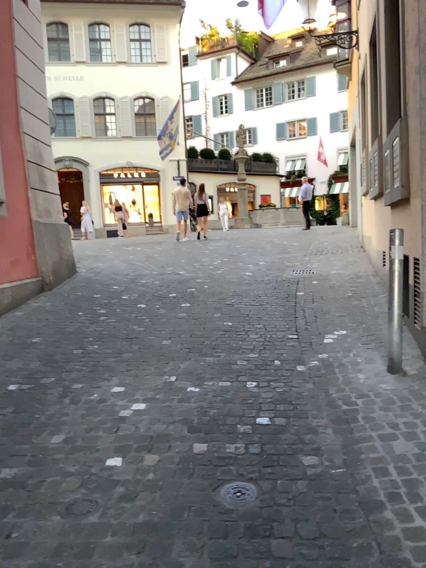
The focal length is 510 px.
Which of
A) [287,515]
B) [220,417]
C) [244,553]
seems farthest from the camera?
[220,417]

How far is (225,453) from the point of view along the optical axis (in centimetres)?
280

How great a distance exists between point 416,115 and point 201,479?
3.19 m

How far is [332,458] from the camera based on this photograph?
2684mm

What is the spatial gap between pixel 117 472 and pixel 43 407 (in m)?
1.06

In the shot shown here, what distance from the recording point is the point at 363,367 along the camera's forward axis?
389 centimetres

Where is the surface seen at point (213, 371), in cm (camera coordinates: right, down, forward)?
(0, 69, 399)

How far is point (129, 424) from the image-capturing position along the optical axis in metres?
3.16

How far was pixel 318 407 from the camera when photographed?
328cm

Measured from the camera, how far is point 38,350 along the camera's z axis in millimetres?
4715

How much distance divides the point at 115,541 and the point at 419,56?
3724mm

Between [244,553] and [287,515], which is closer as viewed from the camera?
[244,553]

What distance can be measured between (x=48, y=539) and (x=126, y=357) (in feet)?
7.44

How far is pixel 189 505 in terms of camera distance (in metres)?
2.35

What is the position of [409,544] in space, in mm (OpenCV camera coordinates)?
(787, 1043, 2038)

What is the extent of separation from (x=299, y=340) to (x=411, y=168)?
1774 millimetres

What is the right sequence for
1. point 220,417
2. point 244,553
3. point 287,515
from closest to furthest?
point 244,553, point 287,515, point 220,417

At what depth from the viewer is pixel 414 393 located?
336cm

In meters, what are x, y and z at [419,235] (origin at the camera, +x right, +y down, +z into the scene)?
(1.66, -0.39, 4.08)

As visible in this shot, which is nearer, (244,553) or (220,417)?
(244,553)

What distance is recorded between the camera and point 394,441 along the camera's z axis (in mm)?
2798

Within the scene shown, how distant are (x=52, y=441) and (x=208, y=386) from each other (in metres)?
1.17
